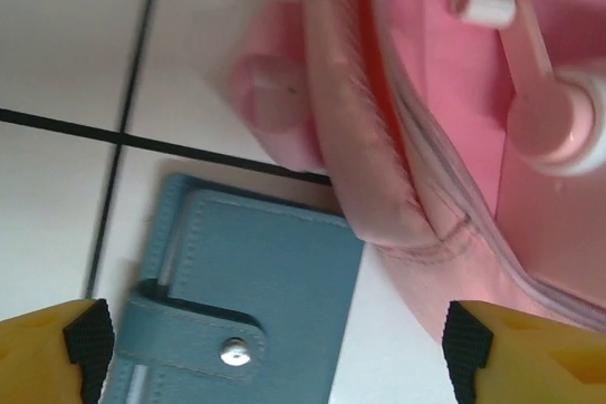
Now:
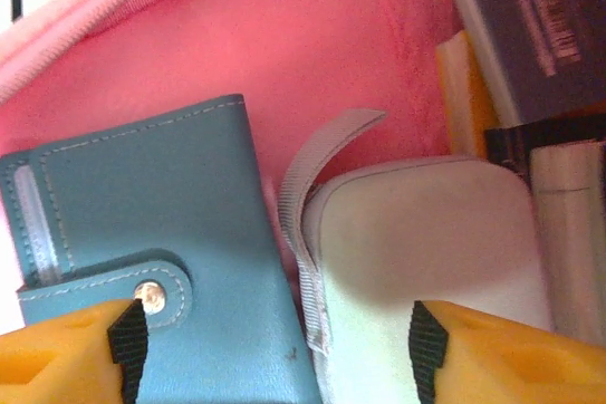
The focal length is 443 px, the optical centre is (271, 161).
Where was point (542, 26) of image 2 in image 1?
out of view
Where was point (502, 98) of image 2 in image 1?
out of view
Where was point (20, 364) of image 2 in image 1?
on the gripper
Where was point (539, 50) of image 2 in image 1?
out of view
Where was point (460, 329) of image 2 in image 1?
on the gripper
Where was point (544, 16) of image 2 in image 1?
out of view
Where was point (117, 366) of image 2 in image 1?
on the gripper
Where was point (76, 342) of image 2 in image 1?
on the gripper
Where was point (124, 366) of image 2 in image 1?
on the gripper
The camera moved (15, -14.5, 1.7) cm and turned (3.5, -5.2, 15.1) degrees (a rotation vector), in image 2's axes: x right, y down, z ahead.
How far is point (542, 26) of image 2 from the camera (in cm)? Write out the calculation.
Match in image 1: out of view, so can't triangulate
Estimated depth: about 16.5 cm
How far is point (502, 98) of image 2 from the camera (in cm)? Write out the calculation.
Match in image 1: out of view, so can't triangulate
Estimated depth: about 16.0 cm
